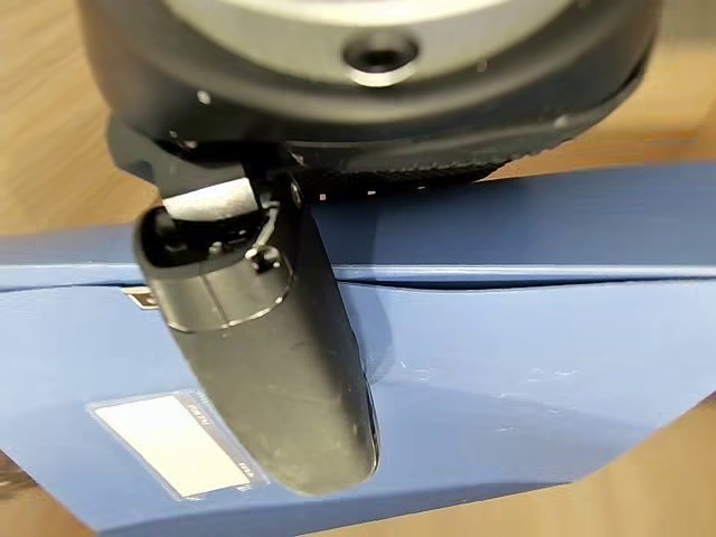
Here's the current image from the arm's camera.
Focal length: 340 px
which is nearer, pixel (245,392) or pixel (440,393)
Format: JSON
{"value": "pixel (245,392)"}
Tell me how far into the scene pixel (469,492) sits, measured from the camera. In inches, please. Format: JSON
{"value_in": 7.0}
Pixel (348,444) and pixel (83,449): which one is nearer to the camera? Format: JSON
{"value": "pixel (348,444)"}
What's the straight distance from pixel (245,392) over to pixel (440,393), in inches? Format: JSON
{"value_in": 3.2}
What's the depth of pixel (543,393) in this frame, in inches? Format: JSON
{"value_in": 4.9}
